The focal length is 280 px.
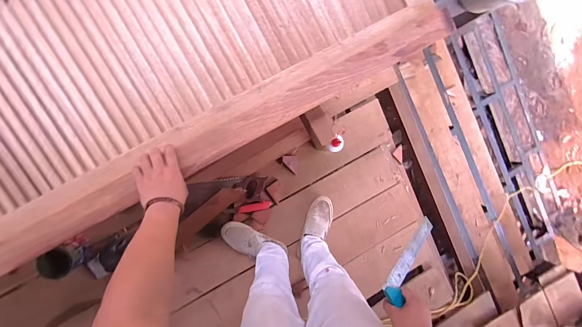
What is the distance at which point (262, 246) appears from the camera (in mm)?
1074

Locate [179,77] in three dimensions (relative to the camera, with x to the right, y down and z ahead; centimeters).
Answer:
(-24.9, -19.3, 61.8)

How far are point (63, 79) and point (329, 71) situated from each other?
575 millimetres

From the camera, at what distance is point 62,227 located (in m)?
0.558

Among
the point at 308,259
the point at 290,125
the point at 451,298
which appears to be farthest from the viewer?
the point at 451,298

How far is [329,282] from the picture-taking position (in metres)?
0.730

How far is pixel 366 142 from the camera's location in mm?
1210

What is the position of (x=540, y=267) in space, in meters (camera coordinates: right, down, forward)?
(1.695, 0.710, 1.881)

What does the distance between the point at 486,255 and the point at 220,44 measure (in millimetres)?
1920

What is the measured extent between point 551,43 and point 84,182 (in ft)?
9.532

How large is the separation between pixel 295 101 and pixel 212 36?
23.5 cm

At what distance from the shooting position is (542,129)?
2.186m

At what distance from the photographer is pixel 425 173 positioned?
138.0 centimetres

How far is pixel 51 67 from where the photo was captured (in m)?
0.578

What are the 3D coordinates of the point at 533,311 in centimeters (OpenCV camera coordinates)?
(120.3, 73.5, 137.1)

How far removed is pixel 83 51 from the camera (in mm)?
585

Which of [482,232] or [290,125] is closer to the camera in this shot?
[290,125]

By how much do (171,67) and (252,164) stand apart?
0.546 m

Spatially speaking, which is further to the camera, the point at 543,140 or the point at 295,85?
the point at 543,140

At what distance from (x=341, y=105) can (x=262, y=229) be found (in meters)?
0.619

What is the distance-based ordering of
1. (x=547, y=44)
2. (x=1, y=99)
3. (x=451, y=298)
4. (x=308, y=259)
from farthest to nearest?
(x=547, y=44), (x=451, y=298), (x=308, y=259), (x=1, y=99)

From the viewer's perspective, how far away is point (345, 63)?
2.145 feet

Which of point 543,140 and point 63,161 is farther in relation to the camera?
point 543,140
